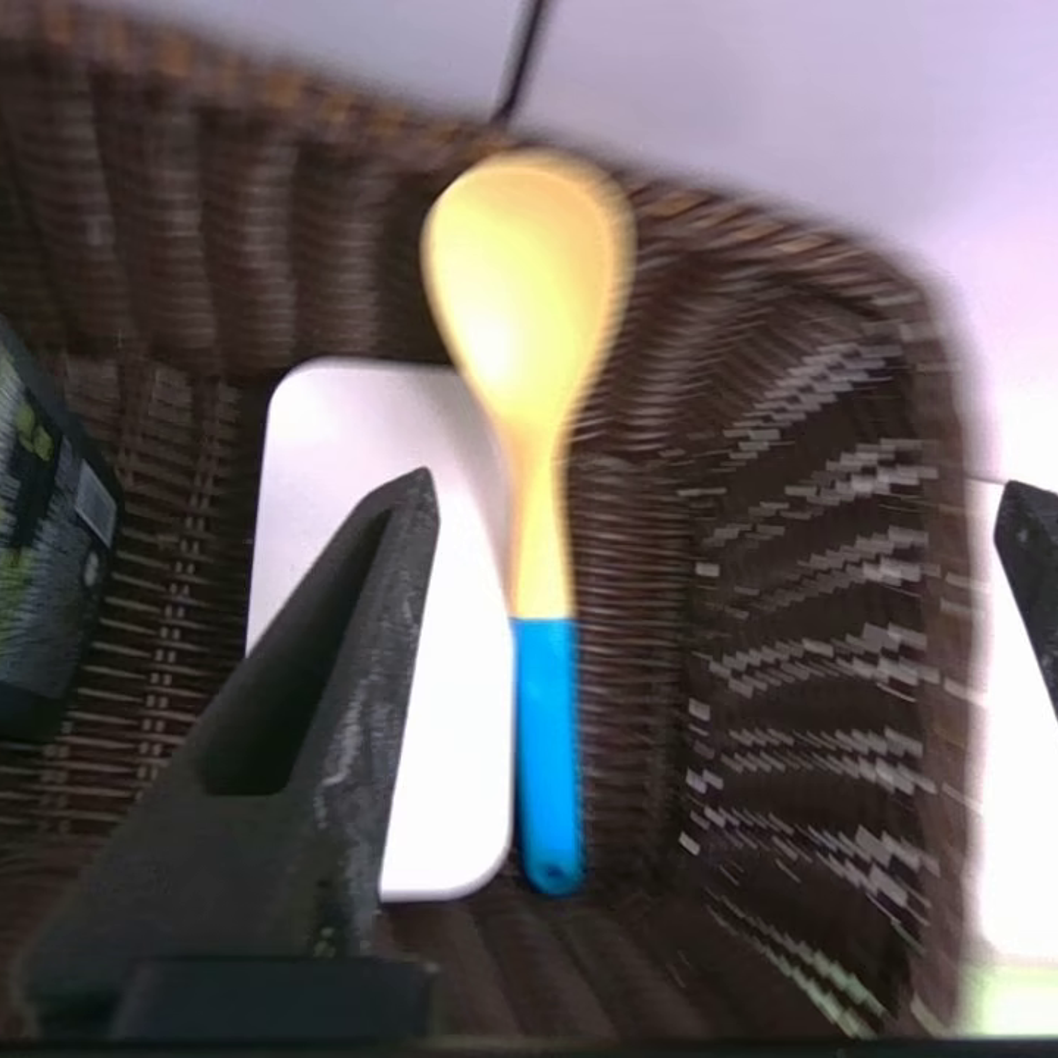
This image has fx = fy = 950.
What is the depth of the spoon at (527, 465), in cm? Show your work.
True size ≈ 18.2 cm
Edge pixels: (527, 150), (527, 879)
Apparent size = 879 - 150 = 729 px
Distance from the camera = focal length × true size / apparent size = 950 × 18.2 / 729 = 23.7 cm
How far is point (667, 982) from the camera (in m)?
0.207
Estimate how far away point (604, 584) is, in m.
0.291
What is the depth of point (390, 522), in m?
0.119
